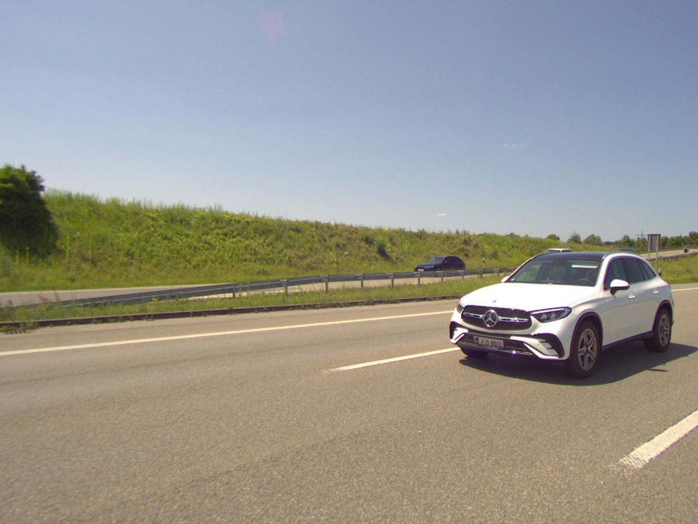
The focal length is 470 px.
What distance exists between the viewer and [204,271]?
2747 cm

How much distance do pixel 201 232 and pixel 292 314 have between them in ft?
66.2

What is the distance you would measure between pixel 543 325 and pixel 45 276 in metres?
22.9

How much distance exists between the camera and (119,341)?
8.45 m

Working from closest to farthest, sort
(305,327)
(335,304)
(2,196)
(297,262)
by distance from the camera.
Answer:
(305,327)
(335,304)
(2,196)
(297,262)

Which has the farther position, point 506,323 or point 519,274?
point 519,274

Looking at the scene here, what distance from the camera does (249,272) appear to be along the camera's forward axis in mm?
29182

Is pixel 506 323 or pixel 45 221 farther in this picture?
pixel 45 221

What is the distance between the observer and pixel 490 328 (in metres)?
6.74

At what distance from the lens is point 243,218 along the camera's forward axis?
34.9 meters

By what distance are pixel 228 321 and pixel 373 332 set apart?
3733 mm

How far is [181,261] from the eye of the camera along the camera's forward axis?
90.3ft

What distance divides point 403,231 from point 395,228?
40.7 inches

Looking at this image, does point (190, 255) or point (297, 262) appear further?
point (297, 262)

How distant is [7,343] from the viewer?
8297 millimetres

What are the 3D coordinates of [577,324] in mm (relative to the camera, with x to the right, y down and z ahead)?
(2895, 767, 5883)

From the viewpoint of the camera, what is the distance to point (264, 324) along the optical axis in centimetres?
1073

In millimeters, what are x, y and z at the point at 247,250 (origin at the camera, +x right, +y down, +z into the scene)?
(-6581, -734, 31268)

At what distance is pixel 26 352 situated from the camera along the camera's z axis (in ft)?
24.6

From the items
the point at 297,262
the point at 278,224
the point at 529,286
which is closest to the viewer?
the point at 529,286

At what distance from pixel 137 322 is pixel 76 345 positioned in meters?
2.86

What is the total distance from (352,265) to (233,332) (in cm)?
2654

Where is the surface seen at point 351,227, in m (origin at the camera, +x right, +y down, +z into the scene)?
(0.22, -2.92, 42.04)
